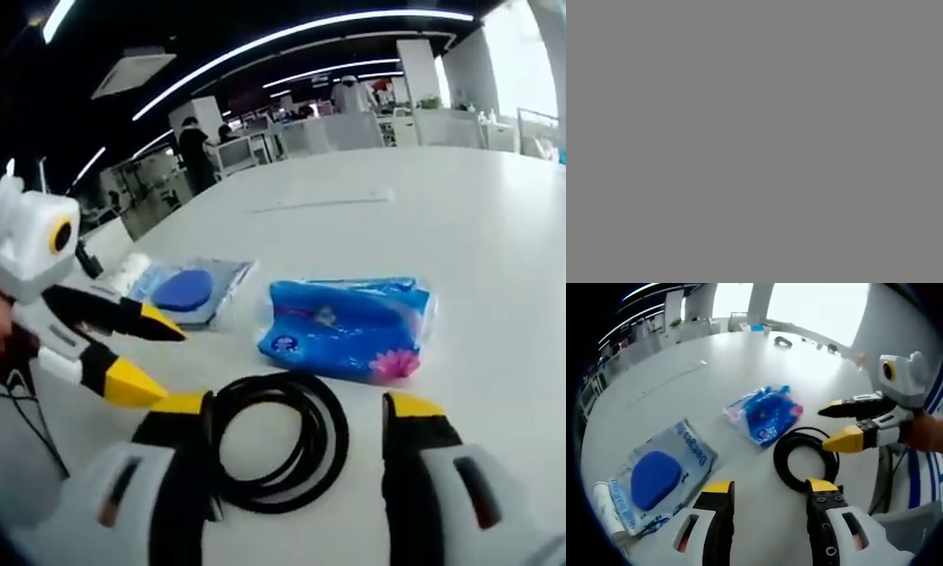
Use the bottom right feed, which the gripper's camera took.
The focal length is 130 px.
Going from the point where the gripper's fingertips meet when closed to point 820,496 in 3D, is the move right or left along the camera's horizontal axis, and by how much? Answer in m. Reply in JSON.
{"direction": "right", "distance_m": 0.044}

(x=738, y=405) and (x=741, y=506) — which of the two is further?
(x=738, y=405)

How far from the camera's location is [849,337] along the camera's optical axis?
1219mm

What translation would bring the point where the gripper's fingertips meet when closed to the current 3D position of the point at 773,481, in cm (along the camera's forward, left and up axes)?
(3.6, -1.3, -2.3)

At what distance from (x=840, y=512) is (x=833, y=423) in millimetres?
240

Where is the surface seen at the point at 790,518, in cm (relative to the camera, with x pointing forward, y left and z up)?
(13.0, -3.2, -11.7)

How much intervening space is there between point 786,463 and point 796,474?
0.02 m

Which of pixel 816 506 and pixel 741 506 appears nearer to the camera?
pixel 816 506

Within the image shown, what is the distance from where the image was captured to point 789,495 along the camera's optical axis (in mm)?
151

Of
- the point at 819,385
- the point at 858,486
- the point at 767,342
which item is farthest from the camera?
the point at 767,342

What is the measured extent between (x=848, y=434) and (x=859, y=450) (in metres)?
0.02

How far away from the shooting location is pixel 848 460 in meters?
0.20

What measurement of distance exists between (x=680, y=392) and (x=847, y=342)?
220.1 cm

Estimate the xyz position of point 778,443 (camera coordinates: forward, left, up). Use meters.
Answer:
(0.194, -0.019, -0.024)

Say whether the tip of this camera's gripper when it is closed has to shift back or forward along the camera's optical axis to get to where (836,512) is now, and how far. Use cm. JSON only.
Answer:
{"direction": "back", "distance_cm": 6.8}

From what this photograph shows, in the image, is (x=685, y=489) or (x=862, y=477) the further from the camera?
(x=862, y=477)

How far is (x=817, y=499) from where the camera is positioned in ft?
0.25

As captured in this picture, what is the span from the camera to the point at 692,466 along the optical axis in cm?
14.1

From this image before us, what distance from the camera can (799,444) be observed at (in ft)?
0.67

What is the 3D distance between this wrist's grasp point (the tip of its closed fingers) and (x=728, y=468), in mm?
63

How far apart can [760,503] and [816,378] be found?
43.1cm

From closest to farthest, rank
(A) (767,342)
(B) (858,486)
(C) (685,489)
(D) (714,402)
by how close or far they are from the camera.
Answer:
(C) (685,489) → (B) (858,486) → (D) (714,402) → (A) (767,342)

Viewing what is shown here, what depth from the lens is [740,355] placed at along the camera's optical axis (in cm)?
42.9

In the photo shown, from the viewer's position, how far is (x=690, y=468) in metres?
0.14

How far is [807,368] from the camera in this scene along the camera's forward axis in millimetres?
453

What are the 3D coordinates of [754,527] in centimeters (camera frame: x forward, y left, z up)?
(11.7, 1.4, -12.1)

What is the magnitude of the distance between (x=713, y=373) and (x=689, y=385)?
79 mm
